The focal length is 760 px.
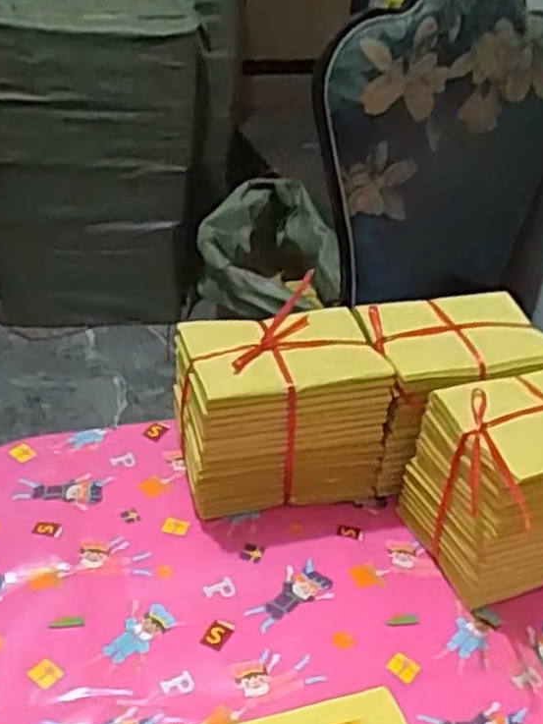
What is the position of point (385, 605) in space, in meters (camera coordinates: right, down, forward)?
(0.091, 0.193, 0.583)

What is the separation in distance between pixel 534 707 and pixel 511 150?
1.00m

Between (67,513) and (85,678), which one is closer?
(85,678)

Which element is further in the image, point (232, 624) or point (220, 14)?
point (220, 14)

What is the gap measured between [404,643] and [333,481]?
0.529ft

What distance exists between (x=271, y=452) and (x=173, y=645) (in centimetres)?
17.5

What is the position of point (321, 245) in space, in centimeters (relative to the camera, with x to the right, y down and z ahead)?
(10.0, -22.6, 157.6)

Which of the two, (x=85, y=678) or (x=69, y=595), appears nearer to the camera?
(x=85, y=678)

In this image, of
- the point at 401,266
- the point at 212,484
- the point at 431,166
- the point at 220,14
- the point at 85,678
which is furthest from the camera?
the point at 220,14

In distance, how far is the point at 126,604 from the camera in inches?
22.31

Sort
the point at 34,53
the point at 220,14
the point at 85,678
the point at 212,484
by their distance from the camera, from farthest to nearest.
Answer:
the point at 220,14 → the point at 34,53 → the point at 212,484 → the point at 85,678

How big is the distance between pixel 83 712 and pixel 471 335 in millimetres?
443

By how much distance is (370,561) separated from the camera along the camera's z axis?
24.27 inches

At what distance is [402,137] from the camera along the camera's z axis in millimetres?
1202

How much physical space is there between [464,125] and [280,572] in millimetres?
870

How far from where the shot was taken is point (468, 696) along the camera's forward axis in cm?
51.9

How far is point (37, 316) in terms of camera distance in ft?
7.42

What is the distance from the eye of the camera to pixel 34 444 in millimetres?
708

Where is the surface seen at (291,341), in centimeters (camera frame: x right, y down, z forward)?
(1.6, -1.5, 64.3)

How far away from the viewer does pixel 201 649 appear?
1.764 ft

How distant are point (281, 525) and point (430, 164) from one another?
796 millimetres

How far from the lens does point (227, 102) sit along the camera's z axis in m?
2.46

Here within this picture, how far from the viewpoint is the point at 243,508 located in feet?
2.15
